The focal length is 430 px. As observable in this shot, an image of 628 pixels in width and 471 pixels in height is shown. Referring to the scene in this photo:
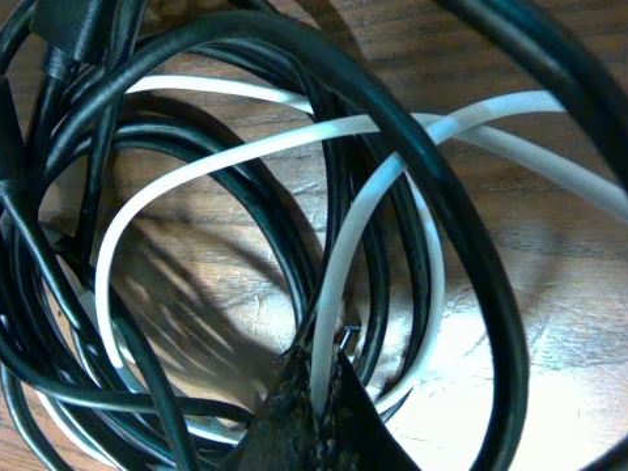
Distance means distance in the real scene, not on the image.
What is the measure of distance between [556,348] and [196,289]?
0.314ft

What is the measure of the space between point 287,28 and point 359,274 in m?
0.058

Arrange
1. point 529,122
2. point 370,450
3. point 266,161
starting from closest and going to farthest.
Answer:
1. point 370,450
2. point 529,122
3. point 266,161

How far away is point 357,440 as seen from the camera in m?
0.062

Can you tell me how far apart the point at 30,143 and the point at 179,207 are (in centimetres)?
3.9

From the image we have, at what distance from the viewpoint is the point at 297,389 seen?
0.076 meters

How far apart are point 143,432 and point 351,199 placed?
87mm

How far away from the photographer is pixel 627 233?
0.085 metres

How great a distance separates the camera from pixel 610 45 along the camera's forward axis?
7.7cm

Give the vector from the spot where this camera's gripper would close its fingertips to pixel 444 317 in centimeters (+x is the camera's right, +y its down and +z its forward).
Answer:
(3.3, -1.5, 0.9)

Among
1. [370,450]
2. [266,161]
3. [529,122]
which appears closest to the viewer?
[370,450]

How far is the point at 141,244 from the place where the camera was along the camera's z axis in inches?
5.05

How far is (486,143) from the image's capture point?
0.275 ft

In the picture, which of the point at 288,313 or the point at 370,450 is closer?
the point at 370,450

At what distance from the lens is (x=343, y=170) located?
94mm

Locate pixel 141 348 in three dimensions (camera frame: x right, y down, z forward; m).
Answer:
(-0.044, 0.029, 0.107)

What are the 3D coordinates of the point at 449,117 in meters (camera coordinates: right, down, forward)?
(0.026, -0.023, 0.082)

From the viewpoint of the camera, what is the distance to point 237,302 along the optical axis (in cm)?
12.4

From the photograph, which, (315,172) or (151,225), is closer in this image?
(315,172)

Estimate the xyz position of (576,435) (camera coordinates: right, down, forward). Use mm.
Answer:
(63, 48, 103)

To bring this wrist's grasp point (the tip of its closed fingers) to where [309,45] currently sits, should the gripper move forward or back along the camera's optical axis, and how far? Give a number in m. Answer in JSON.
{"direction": "back", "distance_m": 0.022}

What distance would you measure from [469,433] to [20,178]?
13.0cm

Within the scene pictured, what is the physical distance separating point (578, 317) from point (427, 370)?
37 mm

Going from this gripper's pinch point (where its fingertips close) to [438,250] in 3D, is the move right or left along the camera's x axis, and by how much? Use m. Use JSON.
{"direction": "right", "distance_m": 0.029}

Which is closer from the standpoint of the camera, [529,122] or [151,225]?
[529,122]

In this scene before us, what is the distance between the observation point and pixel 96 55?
3.57 inches

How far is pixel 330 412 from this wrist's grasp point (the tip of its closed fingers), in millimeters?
27
